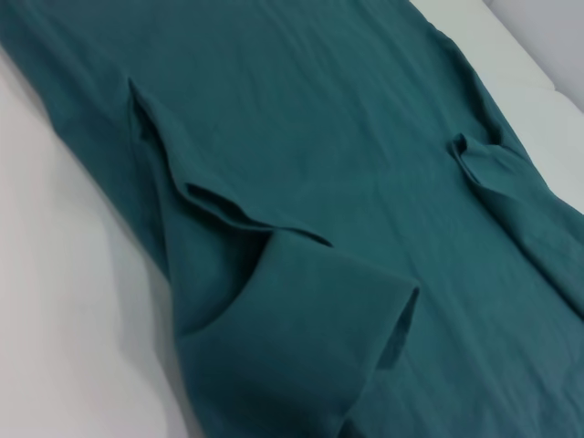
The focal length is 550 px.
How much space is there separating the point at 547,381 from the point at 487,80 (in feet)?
1.42

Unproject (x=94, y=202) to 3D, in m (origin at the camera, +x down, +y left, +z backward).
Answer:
(-0.009, 0.082, -0.238)

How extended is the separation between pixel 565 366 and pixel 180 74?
0.984 feet

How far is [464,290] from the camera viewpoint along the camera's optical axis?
1.131ft

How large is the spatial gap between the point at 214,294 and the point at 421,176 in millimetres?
230

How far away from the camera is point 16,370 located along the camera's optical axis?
180 mm

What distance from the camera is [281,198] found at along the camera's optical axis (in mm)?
303

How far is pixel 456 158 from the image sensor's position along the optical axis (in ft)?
1.47

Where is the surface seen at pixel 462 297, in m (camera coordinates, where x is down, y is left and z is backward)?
(0.046, -0.107, -0.338)

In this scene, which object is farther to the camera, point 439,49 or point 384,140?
point 439,49

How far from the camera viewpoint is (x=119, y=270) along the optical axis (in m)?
0.22

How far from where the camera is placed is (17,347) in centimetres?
18.5

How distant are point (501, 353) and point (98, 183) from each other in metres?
0.24

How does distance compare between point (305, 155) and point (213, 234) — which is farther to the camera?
point (305, 155)

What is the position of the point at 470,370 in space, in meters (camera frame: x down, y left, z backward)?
(0.079, -0.099, -0.299)

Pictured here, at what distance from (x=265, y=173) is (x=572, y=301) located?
0.848 ft

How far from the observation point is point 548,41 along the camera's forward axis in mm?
849

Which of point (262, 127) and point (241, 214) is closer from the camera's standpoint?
point (241, 214)

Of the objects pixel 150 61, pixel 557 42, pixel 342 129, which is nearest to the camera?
pixel 150 61

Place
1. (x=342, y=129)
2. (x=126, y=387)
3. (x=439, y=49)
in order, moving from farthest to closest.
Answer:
(x=439, y=49) > (x=342, y=129) > (x=126, y=387)

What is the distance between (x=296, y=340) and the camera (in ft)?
0.69

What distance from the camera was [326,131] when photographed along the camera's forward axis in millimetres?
372

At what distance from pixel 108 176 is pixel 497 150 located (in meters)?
0.35
